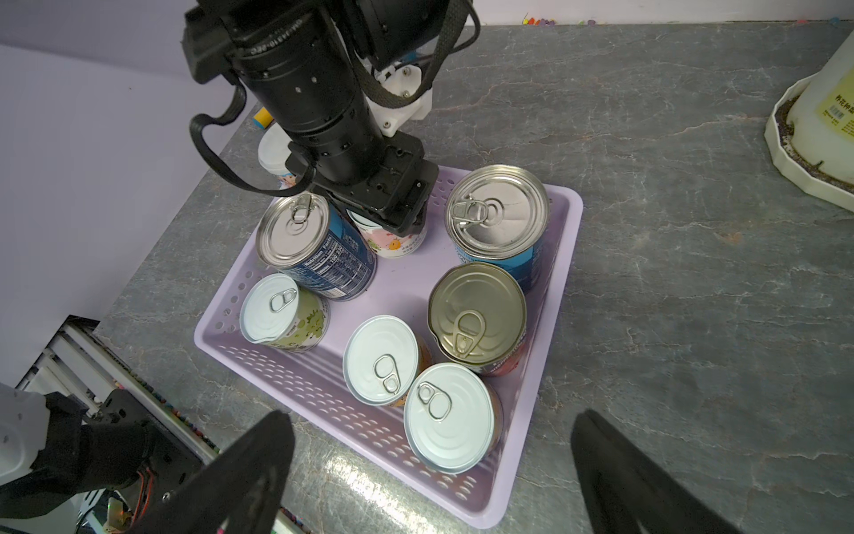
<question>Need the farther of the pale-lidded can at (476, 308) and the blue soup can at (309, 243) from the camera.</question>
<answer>blue soup can</answer>
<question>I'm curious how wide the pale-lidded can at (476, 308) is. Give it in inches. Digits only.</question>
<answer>2.8</answer>
